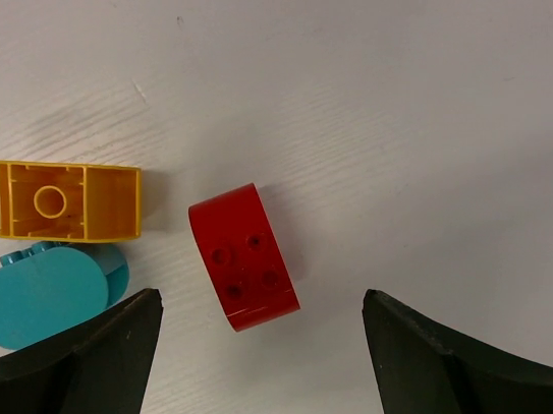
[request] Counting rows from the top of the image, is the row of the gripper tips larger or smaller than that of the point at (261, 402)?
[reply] smaller
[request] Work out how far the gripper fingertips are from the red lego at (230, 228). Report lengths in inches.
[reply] 1.3
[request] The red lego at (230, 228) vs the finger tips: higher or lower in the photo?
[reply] higher
